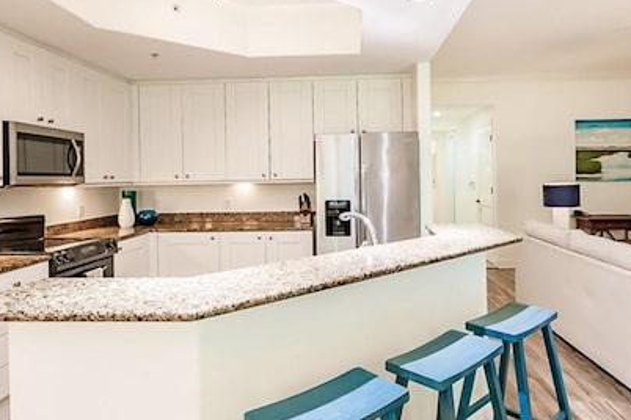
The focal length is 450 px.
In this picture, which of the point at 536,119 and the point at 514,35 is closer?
the point at 514,35

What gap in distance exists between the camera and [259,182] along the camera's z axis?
4541 millimetres

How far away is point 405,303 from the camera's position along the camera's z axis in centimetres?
189

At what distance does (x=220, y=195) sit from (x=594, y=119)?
478 cm

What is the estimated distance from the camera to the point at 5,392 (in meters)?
2.60

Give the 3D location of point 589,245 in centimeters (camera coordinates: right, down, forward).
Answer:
(196, 25, 313)

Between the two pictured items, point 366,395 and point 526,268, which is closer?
point 366,395

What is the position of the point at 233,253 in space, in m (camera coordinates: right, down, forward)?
(-0.77, 0.40, 4.34)

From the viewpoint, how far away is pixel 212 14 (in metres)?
3.44

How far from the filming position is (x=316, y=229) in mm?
4132

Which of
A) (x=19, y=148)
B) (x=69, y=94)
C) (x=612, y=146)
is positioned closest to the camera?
(x=19, y=148)

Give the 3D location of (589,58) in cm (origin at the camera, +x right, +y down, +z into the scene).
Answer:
(307, -169, 476)

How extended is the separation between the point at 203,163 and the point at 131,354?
3.35m

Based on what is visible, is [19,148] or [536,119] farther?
[536,119]

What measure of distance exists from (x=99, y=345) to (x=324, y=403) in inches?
25.7

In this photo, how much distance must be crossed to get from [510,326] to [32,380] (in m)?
1.65

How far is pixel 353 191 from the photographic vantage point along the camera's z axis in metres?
3.93

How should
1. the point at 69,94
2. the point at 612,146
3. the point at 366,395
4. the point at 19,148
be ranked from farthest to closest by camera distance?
the point at 612,146, the point at 69,94, the point at 19,148, the point at 366,395

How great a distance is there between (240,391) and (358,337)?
1.65 feet

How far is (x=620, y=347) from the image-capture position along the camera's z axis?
8.89 ft

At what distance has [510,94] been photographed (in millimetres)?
5663

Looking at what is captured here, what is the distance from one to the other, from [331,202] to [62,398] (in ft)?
9.33

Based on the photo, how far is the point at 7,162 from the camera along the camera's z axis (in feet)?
9.60
